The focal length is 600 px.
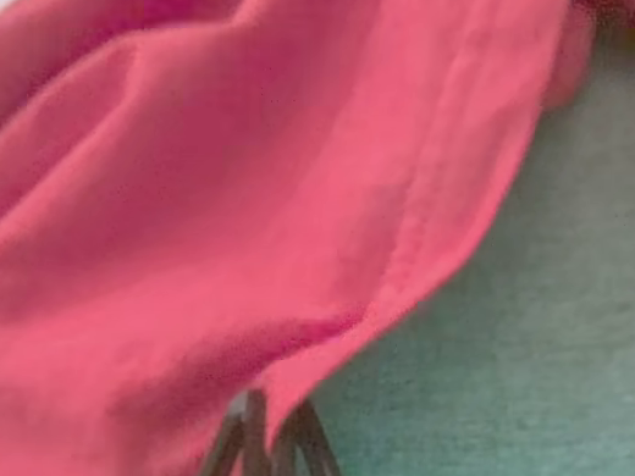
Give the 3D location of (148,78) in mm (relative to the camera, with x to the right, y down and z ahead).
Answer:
(-32, -30, 119)

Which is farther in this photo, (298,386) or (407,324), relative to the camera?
(407,324)

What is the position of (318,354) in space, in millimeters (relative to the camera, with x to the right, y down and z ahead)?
(0, 19, 99)

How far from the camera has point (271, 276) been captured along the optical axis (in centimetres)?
11.4

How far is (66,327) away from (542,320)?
0.297ft

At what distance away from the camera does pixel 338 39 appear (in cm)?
13.6

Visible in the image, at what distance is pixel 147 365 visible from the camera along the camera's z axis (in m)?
0.10

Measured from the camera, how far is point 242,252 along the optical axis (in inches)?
4.69

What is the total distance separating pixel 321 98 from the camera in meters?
0.13

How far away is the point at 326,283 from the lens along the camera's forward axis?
4.30 inches

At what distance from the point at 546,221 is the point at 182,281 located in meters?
0.08

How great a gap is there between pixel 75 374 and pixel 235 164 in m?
0.05

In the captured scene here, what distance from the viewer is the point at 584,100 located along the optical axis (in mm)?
157

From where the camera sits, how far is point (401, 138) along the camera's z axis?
11.7cm

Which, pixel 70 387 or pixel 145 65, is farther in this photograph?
pixel 145 65

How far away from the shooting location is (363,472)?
10.4cm

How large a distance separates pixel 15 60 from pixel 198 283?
6.1 cm

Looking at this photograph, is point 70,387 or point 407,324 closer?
point 70,387

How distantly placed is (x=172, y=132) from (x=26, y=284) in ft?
0.13

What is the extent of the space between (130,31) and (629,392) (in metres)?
0.12

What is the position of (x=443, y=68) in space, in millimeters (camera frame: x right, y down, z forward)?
(23, -30, 120)
